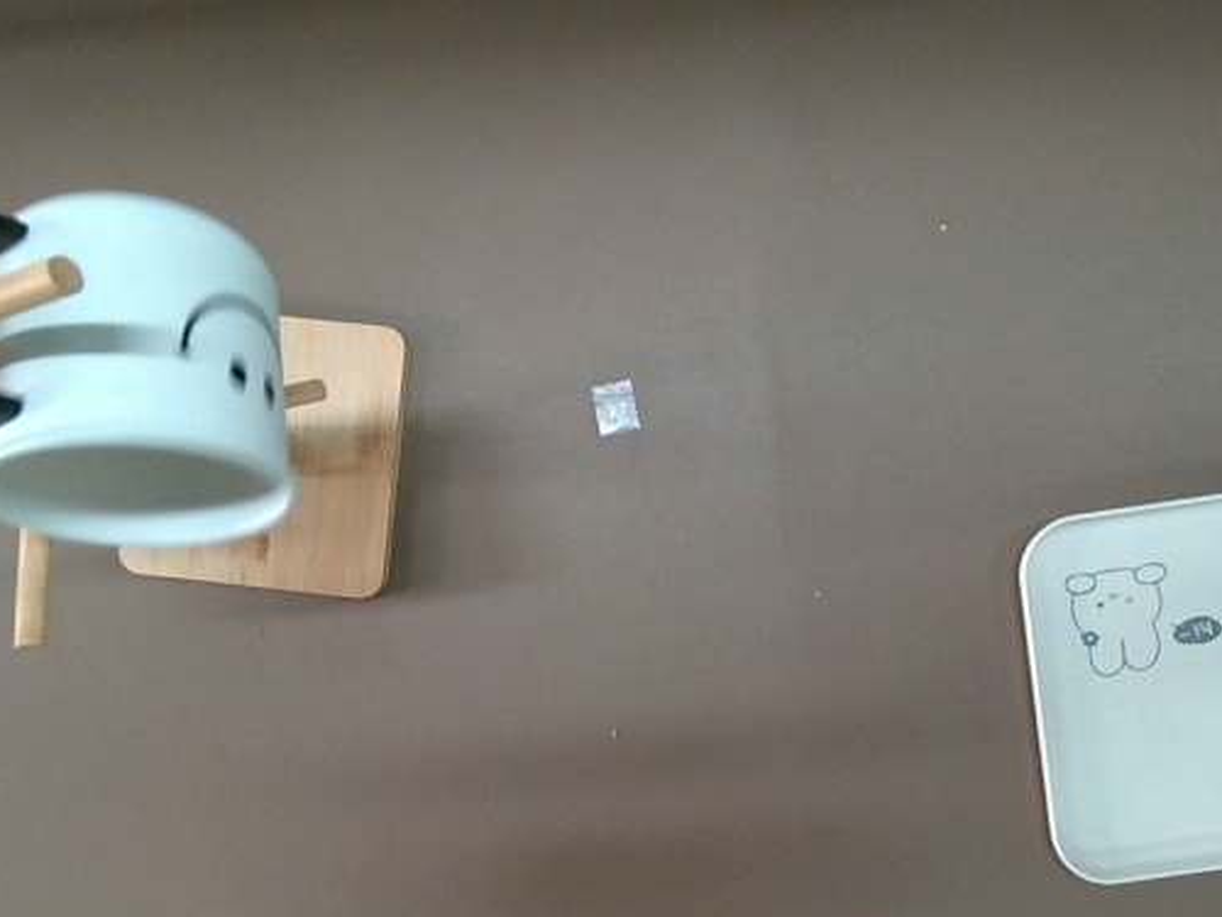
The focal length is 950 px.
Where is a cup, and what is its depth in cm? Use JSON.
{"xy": [130, 404], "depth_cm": 24.8}
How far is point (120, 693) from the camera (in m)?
0.572
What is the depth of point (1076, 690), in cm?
55.1
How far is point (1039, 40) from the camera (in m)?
0.535
